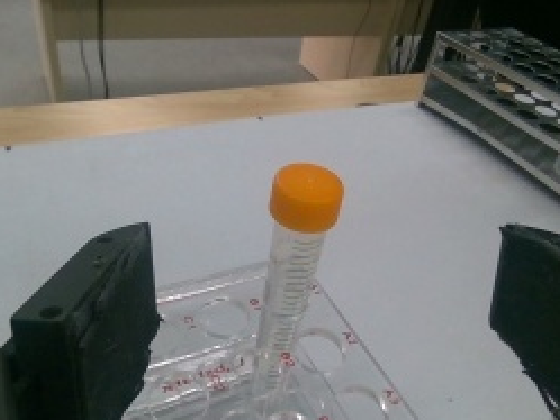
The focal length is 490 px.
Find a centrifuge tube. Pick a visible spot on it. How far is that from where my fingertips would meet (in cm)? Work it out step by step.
Where the fingertips would meet: at (317, 255), depth ~ 11.2 cm
Centrifuge tube: at (304, 187), depth ~ 13.9 cm
Forward = object depth - fingertip depth = 13.9 - 11.2 = 2.7 cm
Right of the fingertips ~ -0.1 cm
Down from the fingertips ~ -1.9 cm
Straight-line distance = sqrt(forward**2 + right**2 + down**2) = sqrt(2.7**2 + (-0.1)**2 + (-1.9)**2) = 3.3 cm
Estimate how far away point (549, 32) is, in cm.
120.9
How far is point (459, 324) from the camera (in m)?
0.274
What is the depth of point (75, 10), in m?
1.315
